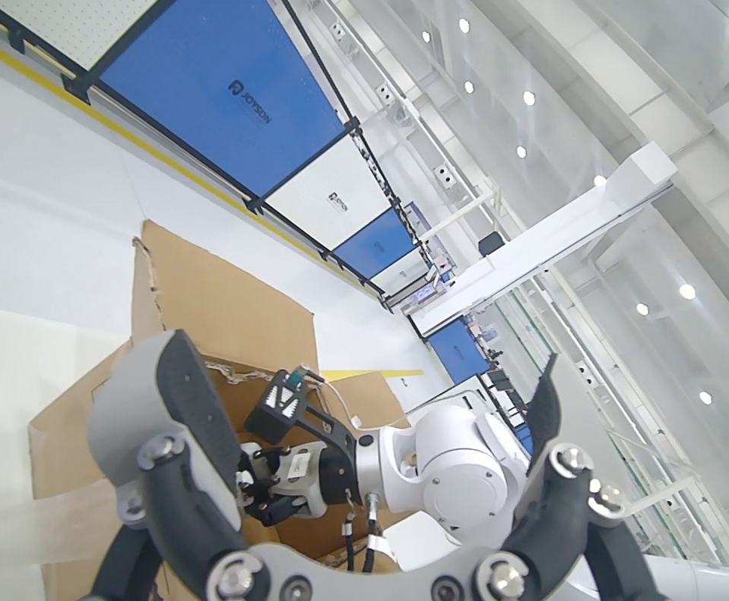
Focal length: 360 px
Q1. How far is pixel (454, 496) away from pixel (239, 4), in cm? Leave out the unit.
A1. 250.1

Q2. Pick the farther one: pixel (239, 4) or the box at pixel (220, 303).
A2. pixel (239, 4)

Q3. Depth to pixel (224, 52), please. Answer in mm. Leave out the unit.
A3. 2115

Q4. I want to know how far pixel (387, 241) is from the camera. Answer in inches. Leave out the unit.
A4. 180.9

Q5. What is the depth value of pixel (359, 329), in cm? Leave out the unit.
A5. 391.4

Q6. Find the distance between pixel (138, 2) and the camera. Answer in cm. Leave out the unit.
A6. 178.8

